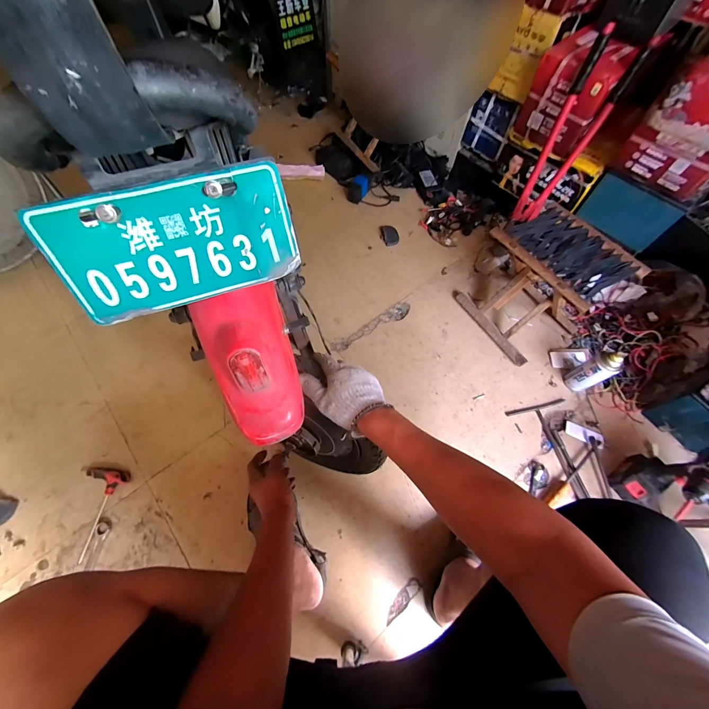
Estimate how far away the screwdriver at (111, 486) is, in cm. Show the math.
Edges: (94, 465), (83, 569)
Physical size across the view ~ 24.2 cm
Size in the image = sqrt((94 - 83)**2 + (569 - 465)**2) = 105 px
Focal length ~ 310 px
Distance = focal length * physical size / size in the image = 310 * 24.2 / 105 = 71.4 cm
